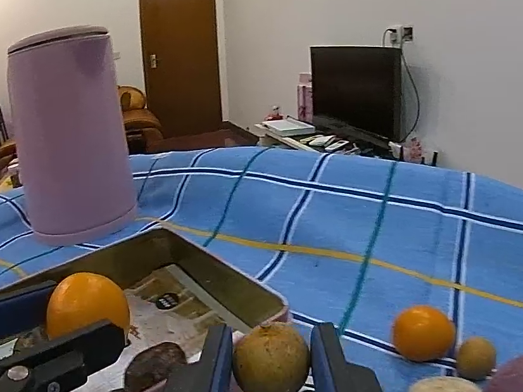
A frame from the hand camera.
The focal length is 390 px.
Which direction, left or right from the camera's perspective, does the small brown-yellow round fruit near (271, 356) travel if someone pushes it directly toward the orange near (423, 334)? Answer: right
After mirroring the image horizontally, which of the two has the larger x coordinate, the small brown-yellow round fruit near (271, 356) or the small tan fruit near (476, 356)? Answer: the small brown-yellow round fruit
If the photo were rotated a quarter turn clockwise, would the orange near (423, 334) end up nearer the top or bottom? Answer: bottom
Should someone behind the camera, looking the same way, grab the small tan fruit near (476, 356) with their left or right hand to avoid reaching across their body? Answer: right
